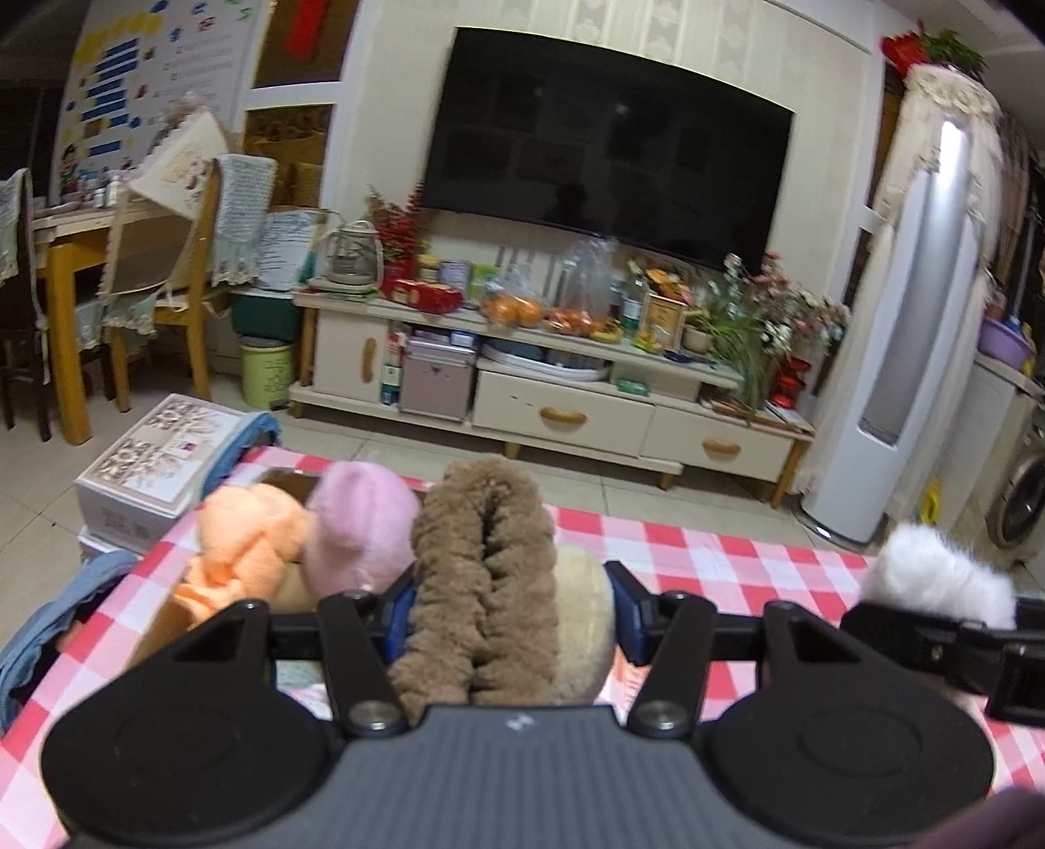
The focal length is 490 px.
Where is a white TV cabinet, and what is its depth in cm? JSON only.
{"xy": [556, 386], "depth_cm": 138.5}
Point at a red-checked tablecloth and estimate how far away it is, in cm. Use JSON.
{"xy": [711, 556], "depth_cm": 53.3}
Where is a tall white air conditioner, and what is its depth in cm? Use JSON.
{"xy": [908, 326], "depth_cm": 112.4}
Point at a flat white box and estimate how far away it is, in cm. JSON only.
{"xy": [156, 457], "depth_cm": 47.7}
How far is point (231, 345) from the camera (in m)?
1.573
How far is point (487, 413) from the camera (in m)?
1.427
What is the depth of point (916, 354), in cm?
113.0
